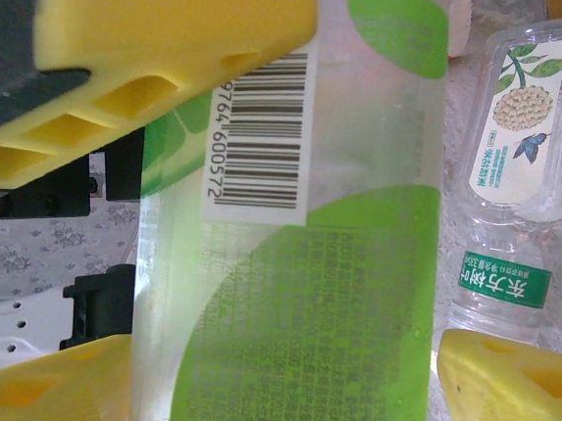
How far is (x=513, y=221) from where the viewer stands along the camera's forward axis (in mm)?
172

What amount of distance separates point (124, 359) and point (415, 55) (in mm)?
83

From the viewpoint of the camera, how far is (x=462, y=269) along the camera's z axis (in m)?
0.20

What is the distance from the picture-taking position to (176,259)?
0.06 m

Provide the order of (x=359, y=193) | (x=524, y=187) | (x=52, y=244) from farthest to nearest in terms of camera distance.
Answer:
(x=52, y=244), (x=524, y=187), (x=359, y=193)

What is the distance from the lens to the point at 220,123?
0.199ft

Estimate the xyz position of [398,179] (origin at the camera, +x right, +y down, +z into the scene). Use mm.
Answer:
(19, -5, 60)

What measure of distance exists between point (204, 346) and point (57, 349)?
300 millimetres

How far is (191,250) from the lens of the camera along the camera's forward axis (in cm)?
6.1

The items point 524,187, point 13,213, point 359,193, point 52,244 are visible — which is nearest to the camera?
point 359,193

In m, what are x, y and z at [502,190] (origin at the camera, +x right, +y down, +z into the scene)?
(0.103, -0.009, 0.174)

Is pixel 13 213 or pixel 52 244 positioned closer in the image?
pixel 13 213

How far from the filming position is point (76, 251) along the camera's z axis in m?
0.64

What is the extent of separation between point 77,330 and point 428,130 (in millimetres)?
328

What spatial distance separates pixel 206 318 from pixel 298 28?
0.155ft

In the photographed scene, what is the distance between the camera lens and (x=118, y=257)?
0.69 meters

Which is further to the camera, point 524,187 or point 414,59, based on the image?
point 524,187

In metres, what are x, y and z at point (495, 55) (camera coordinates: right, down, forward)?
(0.109, -0.079, 0.189)

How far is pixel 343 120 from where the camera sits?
0.06 metres

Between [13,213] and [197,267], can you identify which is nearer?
[197,267]

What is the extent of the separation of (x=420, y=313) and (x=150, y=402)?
47 mm

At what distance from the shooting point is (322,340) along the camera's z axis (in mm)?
59

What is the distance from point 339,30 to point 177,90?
27 millimetres
